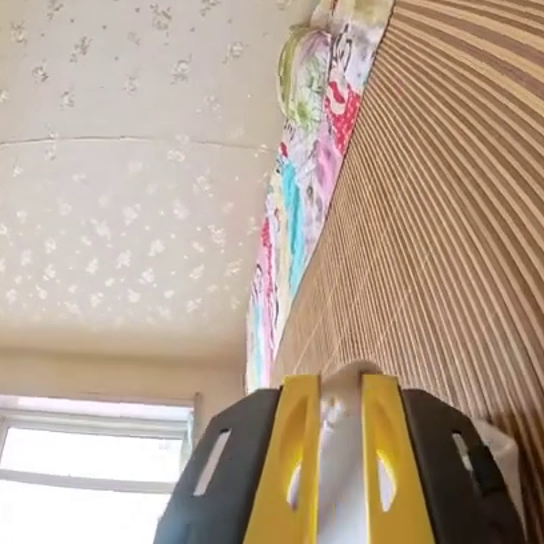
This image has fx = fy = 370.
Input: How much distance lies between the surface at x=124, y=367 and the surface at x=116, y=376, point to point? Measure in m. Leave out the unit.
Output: 0.08
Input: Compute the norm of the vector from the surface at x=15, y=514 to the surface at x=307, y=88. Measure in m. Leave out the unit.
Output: 2.71
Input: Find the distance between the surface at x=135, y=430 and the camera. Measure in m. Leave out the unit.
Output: 2.28
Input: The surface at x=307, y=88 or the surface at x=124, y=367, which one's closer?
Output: surface at x=307, y=88
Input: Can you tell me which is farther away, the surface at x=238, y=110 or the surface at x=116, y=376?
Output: surface at x=116, y=376
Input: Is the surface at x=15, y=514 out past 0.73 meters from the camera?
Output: Yes.
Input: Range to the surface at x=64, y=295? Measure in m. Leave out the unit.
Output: 2.02
